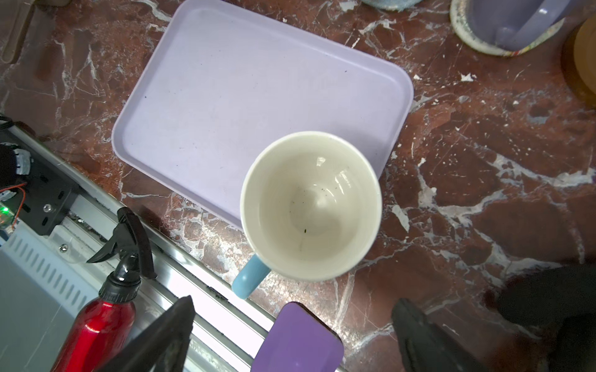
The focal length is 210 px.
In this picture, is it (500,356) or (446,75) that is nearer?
(500,356)

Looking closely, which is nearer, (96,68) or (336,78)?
(336,78)

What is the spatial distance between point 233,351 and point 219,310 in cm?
4.0

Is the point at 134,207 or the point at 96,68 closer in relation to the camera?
the point at 134,207

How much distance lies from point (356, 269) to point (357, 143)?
12.5cm

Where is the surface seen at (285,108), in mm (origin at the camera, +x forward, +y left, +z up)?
(246, 6, 86)

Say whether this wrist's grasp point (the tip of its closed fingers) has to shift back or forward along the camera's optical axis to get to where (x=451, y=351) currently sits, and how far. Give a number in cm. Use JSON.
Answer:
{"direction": "back", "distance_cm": 3.1}

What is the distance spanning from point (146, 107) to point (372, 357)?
14.60 inches

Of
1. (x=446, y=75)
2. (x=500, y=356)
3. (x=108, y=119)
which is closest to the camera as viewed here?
(x=500, y=356)

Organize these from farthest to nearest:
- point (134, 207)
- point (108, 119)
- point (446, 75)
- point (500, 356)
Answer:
point (108, 119) → point (134, 207) → point (446, 75) → point (500, 356)

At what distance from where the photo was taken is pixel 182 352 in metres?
0.085

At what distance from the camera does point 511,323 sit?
0.624 feet

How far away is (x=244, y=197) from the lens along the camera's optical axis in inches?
5.08

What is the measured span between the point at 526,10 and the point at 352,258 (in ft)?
0.840

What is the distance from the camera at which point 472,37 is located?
224 mm

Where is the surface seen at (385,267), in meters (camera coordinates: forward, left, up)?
(0.212, -0.097, -0.076)

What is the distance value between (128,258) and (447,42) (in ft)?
1.322

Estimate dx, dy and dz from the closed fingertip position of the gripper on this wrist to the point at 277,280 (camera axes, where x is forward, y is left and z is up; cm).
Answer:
(13.0, 1.2, -4.3)

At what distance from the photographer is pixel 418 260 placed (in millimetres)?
209

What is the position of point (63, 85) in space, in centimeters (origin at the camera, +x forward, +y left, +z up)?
(30.0, 32.2, 13.7)

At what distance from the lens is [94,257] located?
236 millimetres

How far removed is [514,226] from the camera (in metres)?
0.202

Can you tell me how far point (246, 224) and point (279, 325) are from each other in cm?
13.9

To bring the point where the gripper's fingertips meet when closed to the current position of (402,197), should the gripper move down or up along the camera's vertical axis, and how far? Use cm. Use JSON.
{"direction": "up", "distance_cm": 4.1}

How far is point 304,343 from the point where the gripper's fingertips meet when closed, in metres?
0.143

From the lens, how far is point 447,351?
63mm

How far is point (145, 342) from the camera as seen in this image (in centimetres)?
6.8
